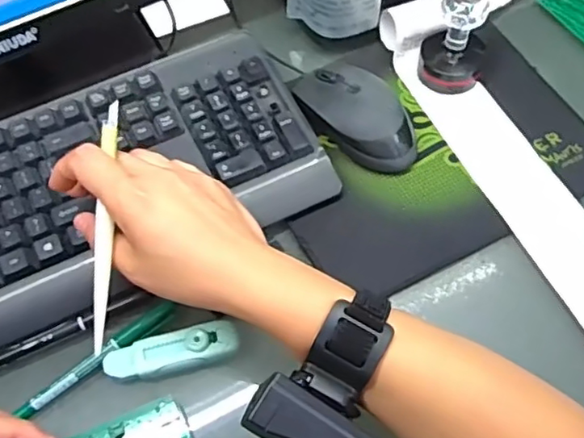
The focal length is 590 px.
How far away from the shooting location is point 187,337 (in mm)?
383

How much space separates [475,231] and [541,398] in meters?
0.162

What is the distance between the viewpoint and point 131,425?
36.9 centimetres

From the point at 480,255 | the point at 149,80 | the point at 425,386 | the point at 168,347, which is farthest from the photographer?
the point at 149,80

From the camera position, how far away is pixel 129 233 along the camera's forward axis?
0.330 meters

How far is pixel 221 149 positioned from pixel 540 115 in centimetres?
26.2

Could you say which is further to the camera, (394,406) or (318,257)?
(318,257)

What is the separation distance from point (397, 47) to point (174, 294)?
305 mm

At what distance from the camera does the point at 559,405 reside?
29.7cm

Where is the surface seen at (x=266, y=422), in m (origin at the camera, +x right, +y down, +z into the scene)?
(-0.014, 0.108, 0.306)

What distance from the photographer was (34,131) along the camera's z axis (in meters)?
0.454

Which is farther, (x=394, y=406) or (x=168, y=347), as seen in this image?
(x=168, y=347)

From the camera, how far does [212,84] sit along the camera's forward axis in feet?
1.543

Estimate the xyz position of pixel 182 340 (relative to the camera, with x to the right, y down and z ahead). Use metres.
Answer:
(-0.072, 0.081, 0.386)

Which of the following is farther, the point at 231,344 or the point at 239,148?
the point at 239,148

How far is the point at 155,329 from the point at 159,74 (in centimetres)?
20.3

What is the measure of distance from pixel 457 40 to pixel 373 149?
0.381ft

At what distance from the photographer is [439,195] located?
45.4cm

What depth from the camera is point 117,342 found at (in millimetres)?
394

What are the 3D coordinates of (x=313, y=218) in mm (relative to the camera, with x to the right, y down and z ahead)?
(16, 0, 444)

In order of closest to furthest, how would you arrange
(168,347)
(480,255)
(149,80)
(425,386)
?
1. (425,386)
2. (168,347)
3. (480,255)
4. (149,80)

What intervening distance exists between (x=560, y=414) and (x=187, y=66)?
1.182 ft

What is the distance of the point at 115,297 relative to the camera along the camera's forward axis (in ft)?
1.331
